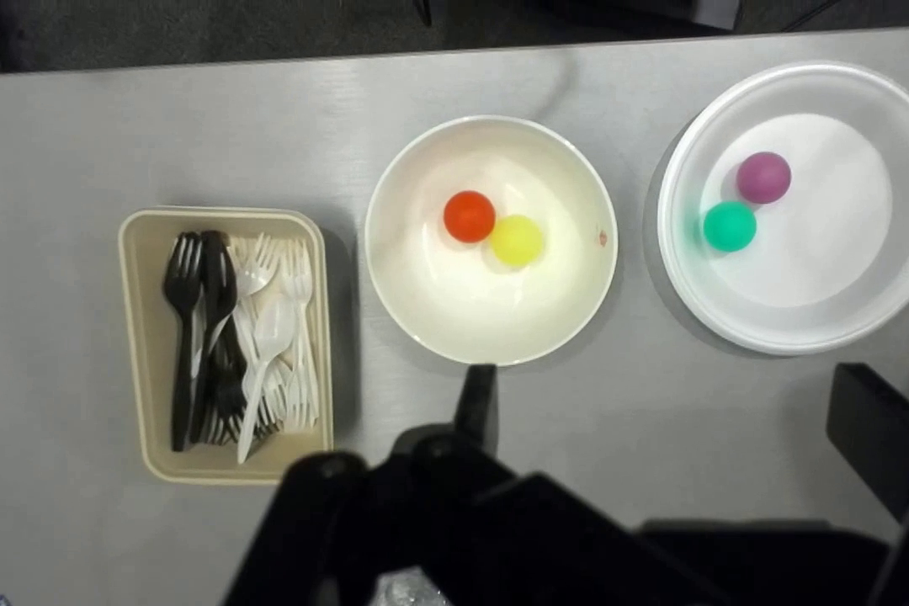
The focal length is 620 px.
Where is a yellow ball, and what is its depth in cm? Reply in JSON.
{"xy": [518, 236], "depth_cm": 46.6}
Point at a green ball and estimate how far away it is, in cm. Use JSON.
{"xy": [730, 220], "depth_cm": 47.5}
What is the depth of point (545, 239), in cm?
49.7
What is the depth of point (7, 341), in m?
0.528
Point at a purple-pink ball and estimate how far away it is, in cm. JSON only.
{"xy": [764, 178], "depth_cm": 46.5}
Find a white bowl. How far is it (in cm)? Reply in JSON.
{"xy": [488, 312], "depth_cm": 49.6}
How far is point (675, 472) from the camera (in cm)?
55.2
